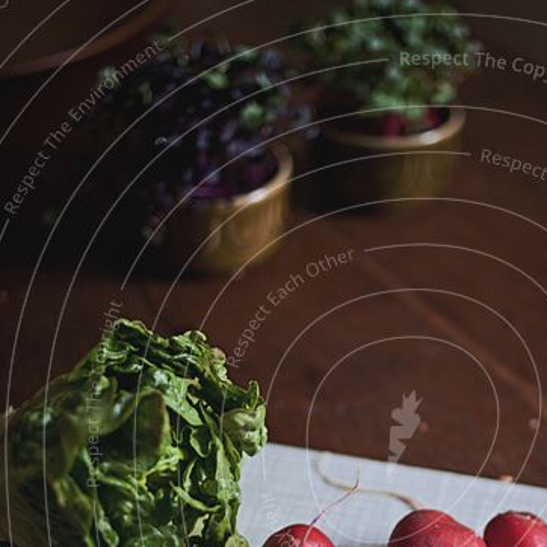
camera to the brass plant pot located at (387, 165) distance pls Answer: It's 91.0 cm away.
